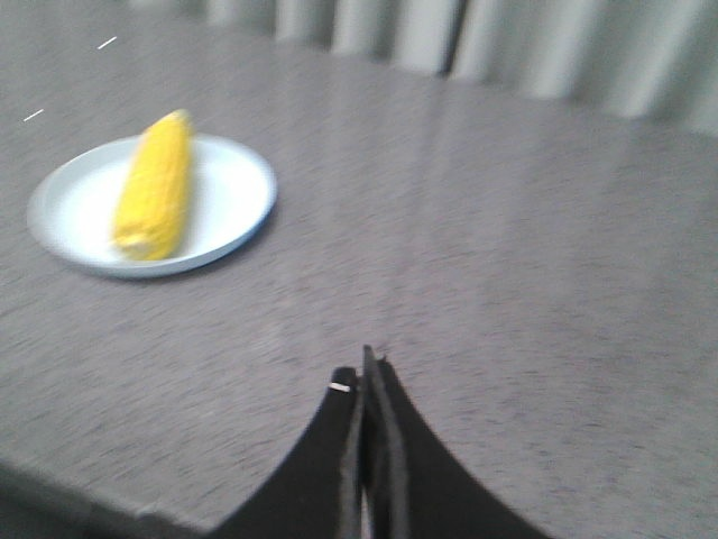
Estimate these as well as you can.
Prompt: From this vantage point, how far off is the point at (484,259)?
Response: 46.8 cm

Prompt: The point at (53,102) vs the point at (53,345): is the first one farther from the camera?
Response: Yes

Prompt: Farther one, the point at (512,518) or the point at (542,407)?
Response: The point at (542,407)

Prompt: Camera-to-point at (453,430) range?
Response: 34.0 cm

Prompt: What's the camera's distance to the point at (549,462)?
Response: 33.1 cm

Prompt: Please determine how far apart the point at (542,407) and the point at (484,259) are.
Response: 14.4 cm

